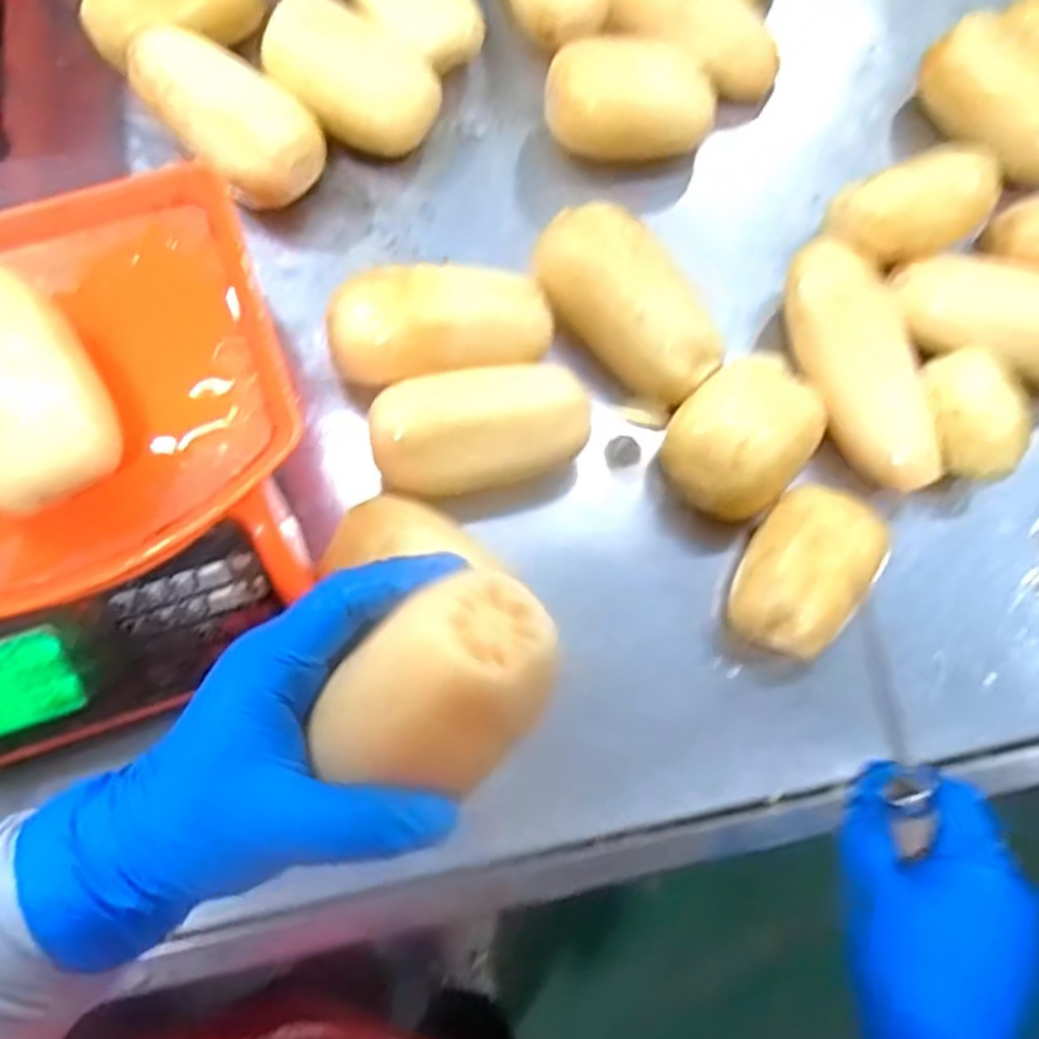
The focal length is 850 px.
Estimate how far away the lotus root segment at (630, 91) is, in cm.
63.8
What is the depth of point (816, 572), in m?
0.50
